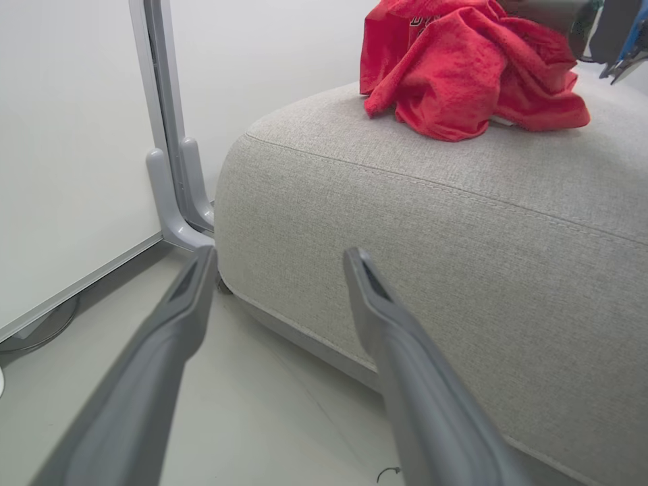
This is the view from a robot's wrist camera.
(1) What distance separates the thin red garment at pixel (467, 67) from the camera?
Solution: approximately 27.2 cm
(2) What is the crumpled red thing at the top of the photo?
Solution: A piece of red fabric
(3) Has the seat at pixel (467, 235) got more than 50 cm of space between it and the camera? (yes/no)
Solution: no
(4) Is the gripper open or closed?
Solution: It is open
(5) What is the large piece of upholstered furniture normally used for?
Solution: It is normally used for sitting on.
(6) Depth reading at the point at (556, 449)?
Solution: approximately 29.8 cm
